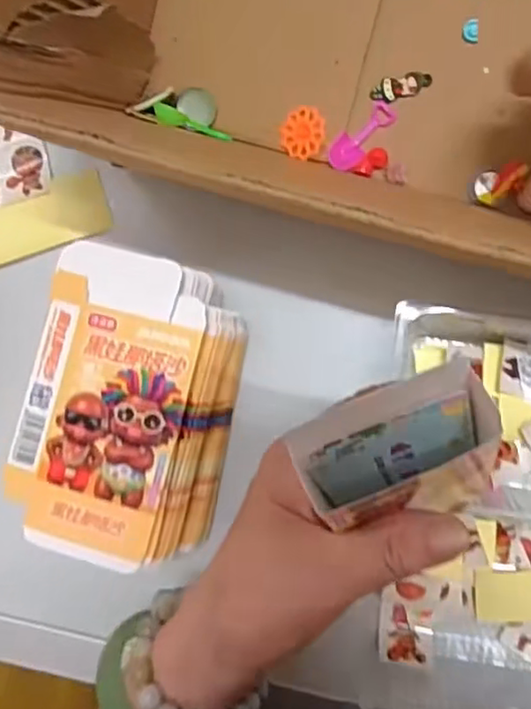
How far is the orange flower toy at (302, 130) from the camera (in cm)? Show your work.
Endpoints: (302, 105), (302, 161)
Actual size ≈ 3.3 cm
Apparent size = 161 − 105 = 56 px
Focal length ≈ 620 px
Distance = focal length × actual size ÷ apparent size = 620 × 3.3 ÷ 56 = 36.5 cm
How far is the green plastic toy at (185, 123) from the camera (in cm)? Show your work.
Endpoints: (156, 102), (230, 141)
Actual size ≈ 4.9 cm
Apparent size = √((230 − 156)² + (141 − 102)²) = 84 px
Distance = focal length × actual size ÷ apparent size = 620 × 4.9 ÷ 84 = 36.2 cm
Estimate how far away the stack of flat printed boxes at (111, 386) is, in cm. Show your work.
Endpoints: (167, 258), (90, 562)
Actual size ≈ 17.0 cm
Apparent size = √((167 − 90)² + (562 − 258)²) = 314 px
Distance = focal length × actual size ÷ apparent size = 620 × 17.0 ÷ 314 = 33.6 cm
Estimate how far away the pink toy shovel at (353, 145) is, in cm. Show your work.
Endpoints: (330, 166), (392, 108)
Actual size ≈ 5.1 cm
Apparent size = √((392 − 330)² + (166 − 108)²) = 85 px
Distance = focal length × actual size ÷ apparent size = 620 × 5.1 ÷ 85 = 37.2 cm
